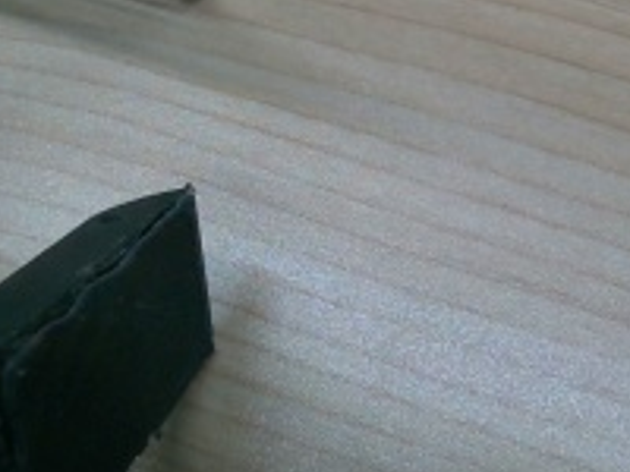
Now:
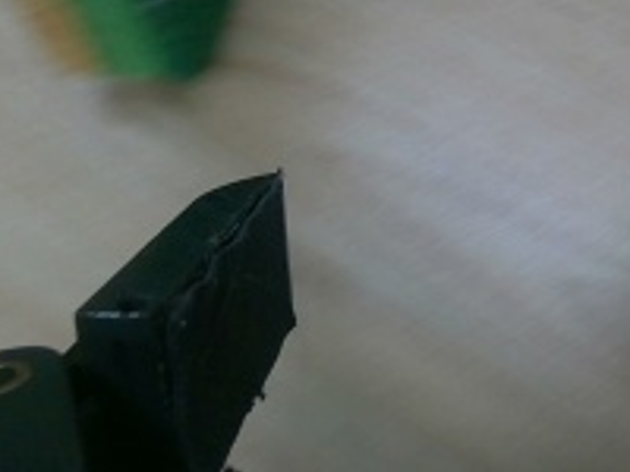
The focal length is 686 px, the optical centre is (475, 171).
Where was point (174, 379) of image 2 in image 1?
on the gripper
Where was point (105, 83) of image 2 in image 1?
out of view
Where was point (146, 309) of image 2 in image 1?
on the gripper
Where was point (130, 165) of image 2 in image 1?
out of view
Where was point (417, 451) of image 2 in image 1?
out of view
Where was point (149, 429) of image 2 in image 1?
on the gripper
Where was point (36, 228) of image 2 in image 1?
out of view
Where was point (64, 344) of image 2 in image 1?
on the gripper
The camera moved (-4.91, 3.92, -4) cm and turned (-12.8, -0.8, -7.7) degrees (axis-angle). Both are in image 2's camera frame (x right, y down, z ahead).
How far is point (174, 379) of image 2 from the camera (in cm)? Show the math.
Match in image 1: it moves with the camera, so can't triangulate
Depth by eye ≈ 6.6 cm
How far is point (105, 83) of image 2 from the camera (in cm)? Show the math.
Match in image 1: out of view, so can't triangulate
Depth by eye ≈ 12.9 cm
